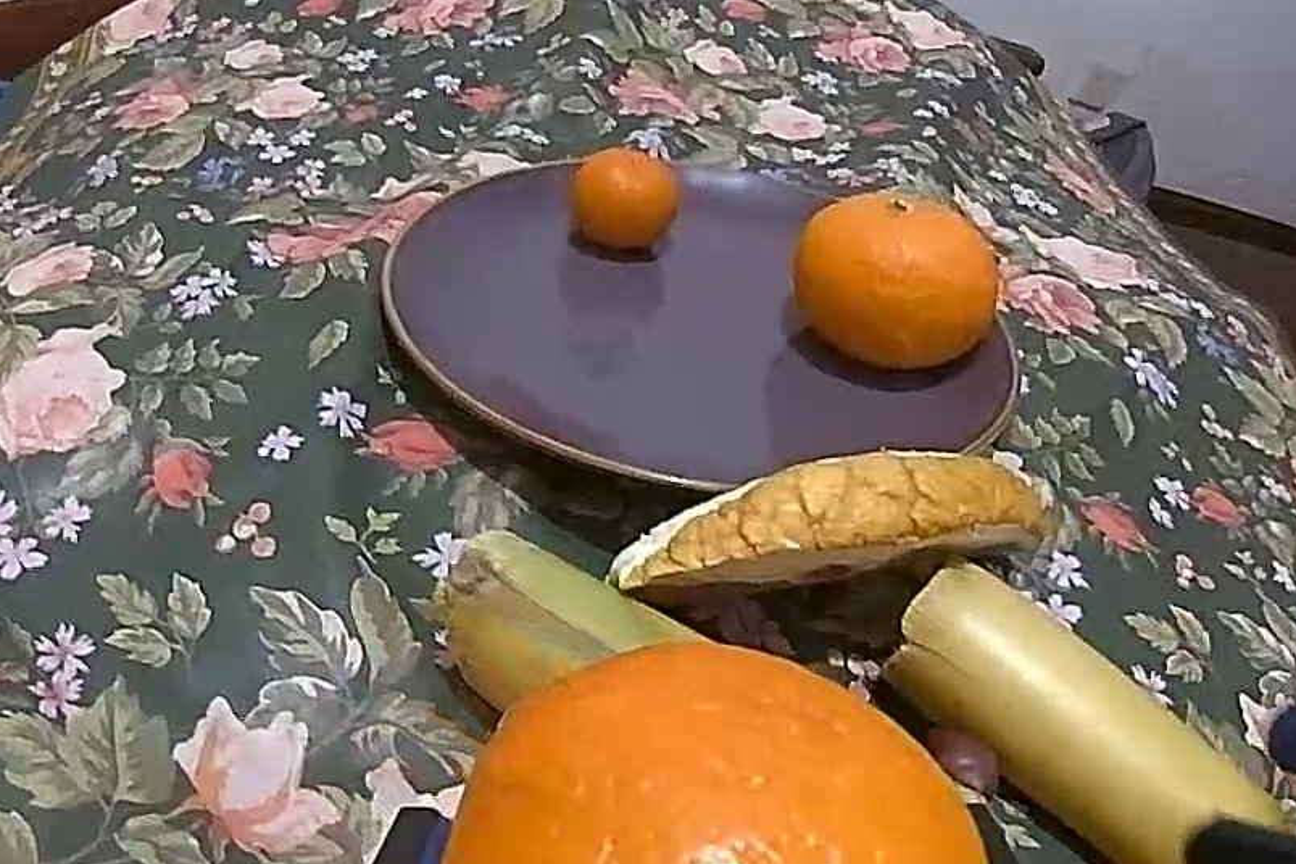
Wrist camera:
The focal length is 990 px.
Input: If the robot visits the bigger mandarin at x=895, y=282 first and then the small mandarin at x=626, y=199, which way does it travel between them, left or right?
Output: left
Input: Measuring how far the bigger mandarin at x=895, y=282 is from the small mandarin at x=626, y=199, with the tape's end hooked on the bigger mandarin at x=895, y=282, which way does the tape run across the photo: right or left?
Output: left
